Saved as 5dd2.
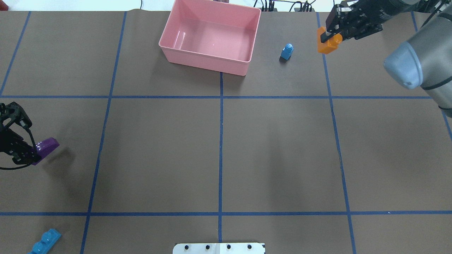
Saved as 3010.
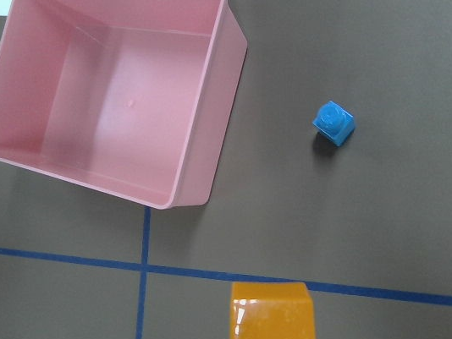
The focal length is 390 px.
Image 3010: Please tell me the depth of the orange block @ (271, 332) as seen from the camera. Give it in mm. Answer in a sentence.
The picture puts the orange block @ (271, 332) at a depth of 140mm.

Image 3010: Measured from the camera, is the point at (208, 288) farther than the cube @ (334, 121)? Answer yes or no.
Yes

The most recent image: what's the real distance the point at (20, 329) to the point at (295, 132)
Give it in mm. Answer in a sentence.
A string stretched from the point at (20, 329) to the point at (295, 132) would measure 495mm.

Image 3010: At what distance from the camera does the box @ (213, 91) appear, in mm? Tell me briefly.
The scene depth at the box @ (213, 91) is 439mm.

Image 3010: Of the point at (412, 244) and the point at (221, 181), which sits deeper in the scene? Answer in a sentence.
Depth comparison of the point at (412, 244) and the point at (221, 181): the farther is the point at (221, 181).

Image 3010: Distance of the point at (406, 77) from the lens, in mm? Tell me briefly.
The camera is separated from the point at (406, 77) by 428mm.

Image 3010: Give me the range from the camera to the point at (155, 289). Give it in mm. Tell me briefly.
From the lens, the point at (155, 289) is about 508mm away.

